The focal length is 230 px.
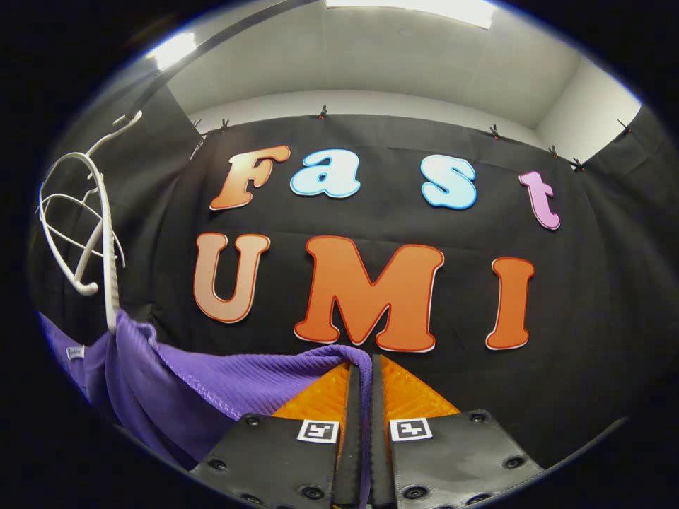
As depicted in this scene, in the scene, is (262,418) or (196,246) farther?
(196,246)

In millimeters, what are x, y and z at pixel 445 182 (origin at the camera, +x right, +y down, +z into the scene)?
(349, -279, 660)

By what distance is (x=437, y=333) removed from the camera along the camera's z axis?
0.513 m

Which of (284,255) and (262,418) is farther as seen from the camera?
(284,255)

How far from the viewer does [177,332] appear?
680mm

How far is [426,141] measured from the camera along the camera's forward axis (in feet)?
2.467

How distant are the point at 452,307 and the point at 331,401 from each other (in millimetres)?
544

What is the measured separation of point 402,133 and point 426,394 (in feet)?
3.203

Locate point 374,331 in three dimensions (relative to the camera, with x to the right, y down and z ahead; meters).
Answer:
(0.085, 0.218, 0.533)

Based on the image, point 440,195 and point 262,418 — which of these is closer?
point 262,418

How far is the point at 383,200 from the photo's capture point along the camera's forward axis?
668 millimetres

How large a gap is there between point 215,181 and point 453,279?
0.997m

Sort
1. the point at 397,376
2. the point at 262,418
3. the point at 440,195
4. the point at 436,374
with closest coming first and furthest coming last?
the point at 262,418 → the point at 397,376 → the point at 436,374 → the point at 440,195

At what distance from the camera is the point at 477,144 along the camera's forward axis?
2.376ft

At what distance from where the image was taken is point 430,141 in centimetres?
75.2

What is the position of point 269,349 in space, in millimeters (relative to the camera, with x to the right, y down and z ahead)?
(-208, 306, 576)

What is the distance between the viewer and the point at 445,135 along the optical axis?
75.9cm

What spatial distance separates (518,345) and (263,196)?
0.998 m

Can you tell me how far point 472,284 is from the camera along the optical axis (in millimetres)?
543

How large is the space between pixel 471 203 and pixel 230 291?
0.833 meters

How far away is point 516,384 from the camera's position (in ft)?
1.365

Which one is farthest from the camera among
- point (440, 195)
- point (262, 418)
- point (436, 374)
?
point (440, 195)

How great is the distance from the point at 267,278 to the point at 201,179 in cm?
65.4
